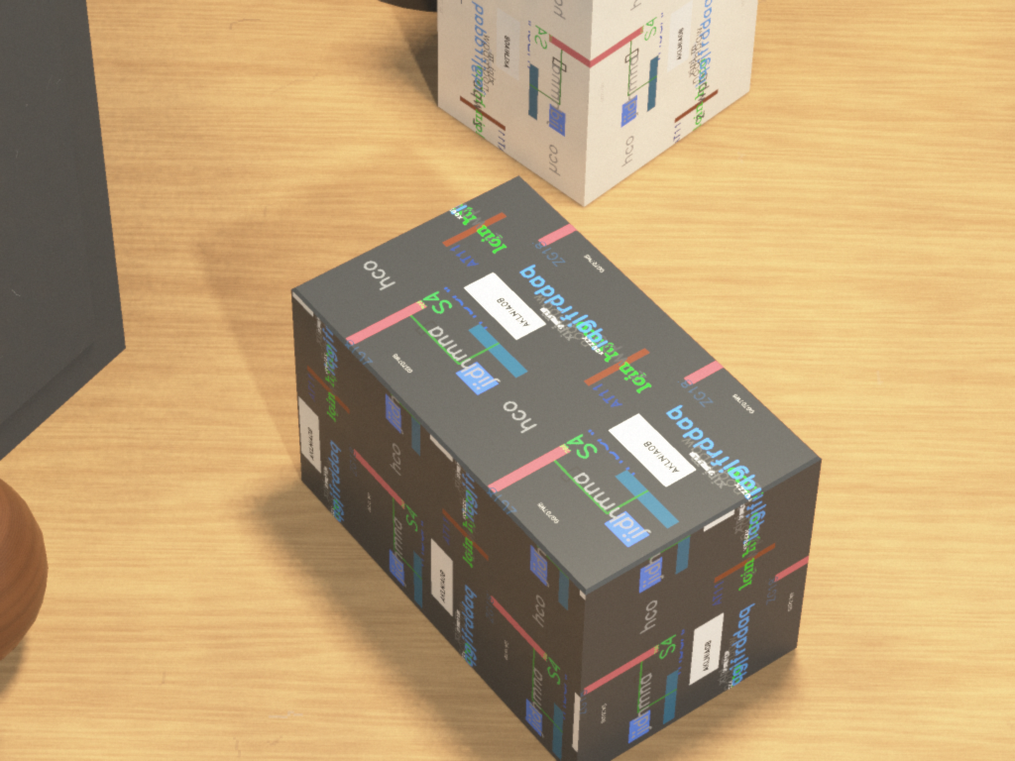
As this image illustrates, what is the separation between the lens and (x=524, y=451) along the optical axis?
0.717m

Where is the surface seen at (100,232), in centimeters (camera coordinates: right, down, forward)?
(-8.6, -3.1, 65.0)

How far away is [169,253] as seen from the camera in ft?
2.836

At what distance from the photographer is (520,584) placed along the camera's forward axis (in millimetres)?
716

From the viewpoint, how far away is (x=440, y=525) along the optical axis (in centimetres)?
74.1

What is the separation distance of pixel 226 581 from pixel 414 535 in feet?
0.187

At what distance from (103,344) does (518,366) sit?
0.112 metres

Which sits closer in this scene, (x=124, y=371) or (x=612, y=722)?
(x=612, y=722)

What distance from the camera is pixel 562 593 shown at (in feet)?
2.293

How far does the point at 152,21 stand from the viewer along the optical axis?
0.932m

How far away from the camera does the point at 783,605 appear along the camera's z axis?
752 millimetres

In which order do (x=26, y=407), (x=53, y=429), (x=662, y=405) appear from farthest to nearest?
(x=53, y=429) > (x=662, y=405) > (x=26, y=407)

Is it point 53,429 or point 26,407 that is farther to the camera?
point 53,429

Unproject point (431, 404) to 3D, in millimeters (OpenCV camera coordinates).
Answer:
(-18, 6, 727)

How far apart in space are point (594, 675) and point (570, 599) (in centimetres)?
2.6

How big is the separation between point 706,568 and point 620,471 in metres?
0.030

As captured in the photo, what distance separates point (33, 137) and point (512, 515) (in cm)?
15.5

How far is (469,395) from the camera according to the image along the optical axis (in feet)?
2.392

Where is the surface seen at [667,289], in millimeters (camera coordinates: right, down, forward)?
(45, -25, 857)

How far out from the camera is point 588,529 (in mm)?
701

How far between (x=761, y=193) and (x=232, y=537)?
19.5 cm

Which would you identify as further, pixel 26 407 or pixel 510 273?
pixel 510 273

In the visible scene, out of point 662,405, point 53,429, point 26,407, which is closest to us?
point 26,407
